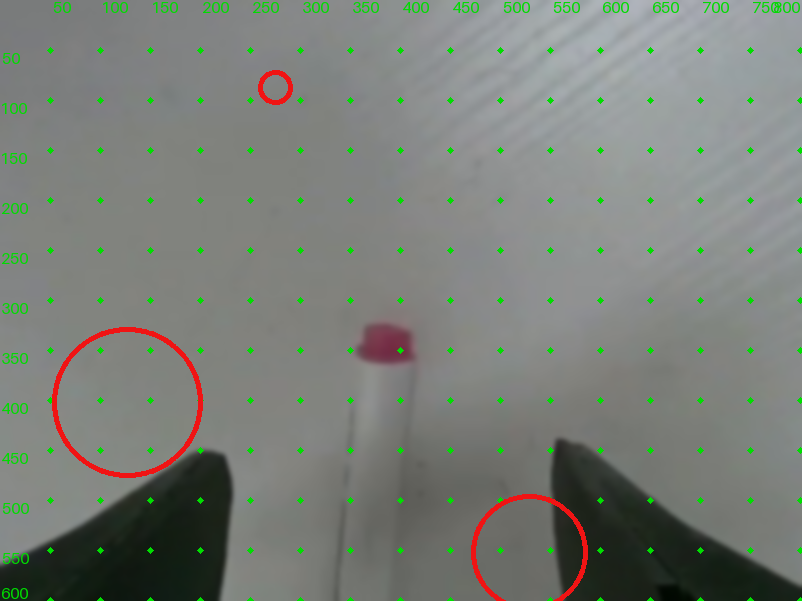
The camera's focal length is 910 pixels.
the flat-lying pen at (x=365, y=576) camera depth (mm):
220
